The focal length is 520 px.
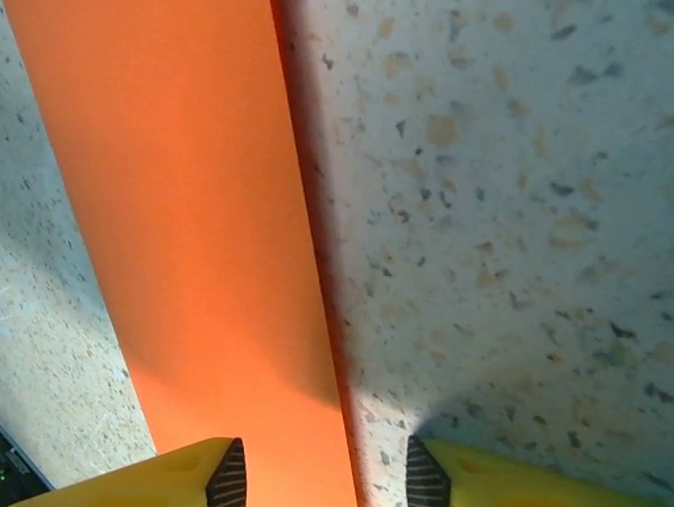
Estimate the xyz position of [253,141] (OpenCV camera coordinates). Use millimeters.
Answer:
(-14, -19, 89)

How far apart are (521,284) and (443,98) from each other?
0.084ft

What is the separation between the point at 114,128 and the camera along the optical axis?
0.392 ft

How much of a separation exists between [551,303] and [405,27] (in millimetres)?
39

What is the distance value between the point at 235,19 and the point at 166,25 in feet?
0.063

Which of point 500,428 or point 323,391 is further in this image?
point 323,391

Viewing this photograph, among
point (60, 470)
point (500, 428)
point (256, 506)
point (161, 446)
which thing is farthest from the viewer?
point (60, 470)

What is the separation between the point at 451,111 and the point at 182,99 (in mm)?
56

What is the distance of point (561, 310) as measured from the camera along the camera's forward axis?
0.065 meters

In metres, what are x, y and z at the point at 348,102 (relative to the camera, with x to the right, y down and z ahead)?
(0.002, -0.022, 0.075)

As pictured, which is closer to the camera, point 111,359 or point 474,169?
point 474,169

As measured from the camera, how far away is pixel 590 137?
0.056m

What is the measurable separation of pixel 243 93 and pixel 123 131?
45 mm

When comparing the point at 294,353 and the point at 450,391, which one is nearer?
the point at 450,391

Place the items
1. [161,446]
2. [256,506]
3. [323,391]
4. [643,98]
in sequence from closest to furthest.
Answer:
[643,98]
[323,391]
[256,506]
[161,446]

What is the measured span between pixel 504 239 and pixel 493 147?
12mm

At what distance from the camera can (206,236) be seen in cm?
10.9

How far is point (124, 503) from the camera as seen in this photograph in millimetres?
67

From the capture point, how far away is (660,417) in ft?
0.201

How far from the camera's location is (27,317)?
0.245 metres

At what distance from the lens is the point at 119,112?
11.5 centimetres

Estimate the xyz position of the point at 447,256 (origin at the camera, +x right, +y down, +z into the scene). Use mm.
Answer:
(15, 0, 73)

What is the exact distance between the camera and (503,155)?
0.063 m
